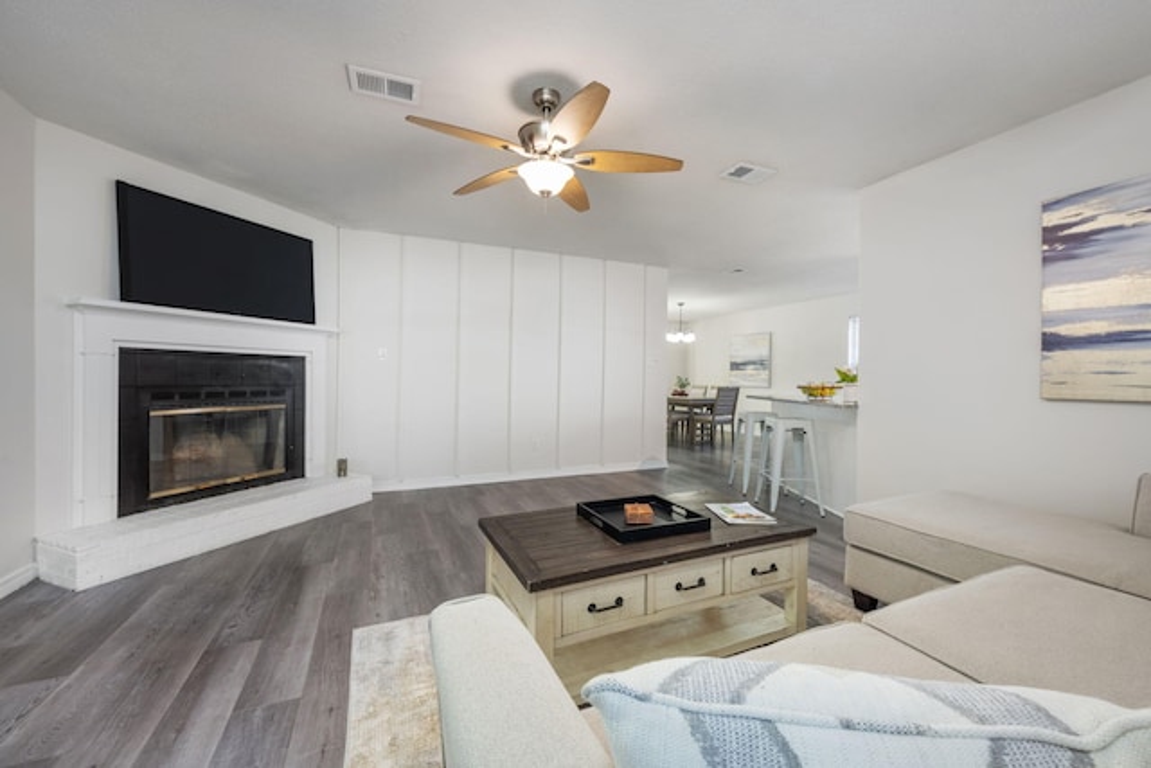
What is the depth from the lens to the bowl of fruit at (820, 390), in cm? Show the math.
Edge pixels: (797, 388), (842, 388)
Real size across the line of sight: about 40.4 cm
Size in pixels = 842 - 797 = 45 px
Focal length: about 460 px
Distance from the camera = focal length * real size / size in pixels = 460 * 40.4 / 45 = 413.0 cm
